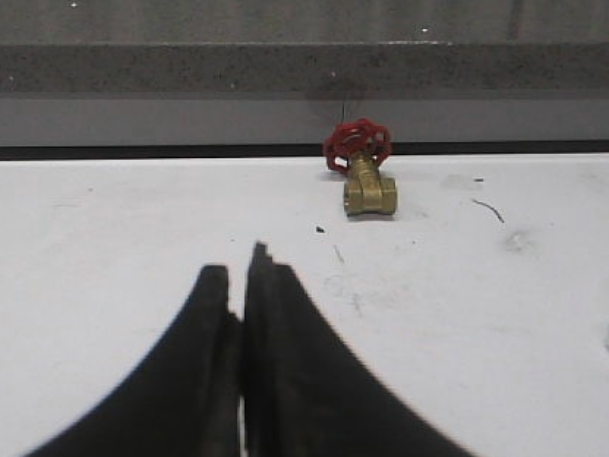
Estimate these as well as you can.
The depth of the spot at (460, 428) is 35 centimeters.
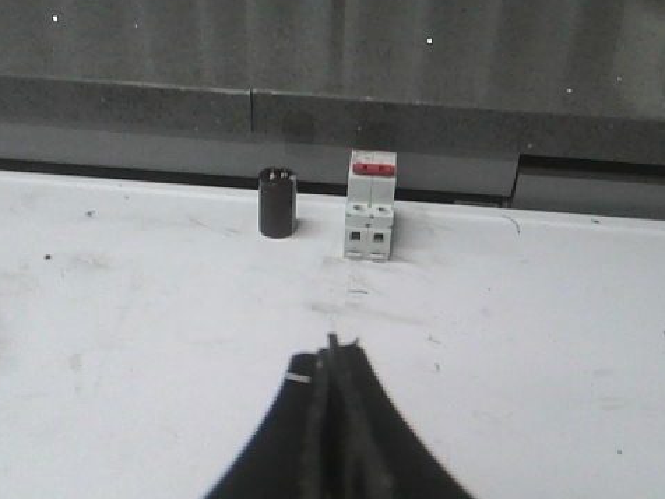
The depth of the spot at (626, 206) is 60 centimeters.
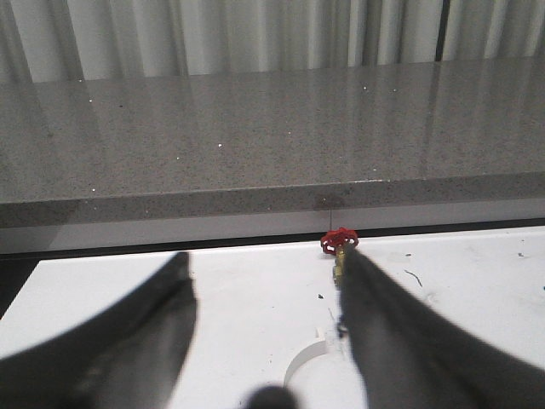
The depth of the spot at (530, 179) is 58 centimeters.
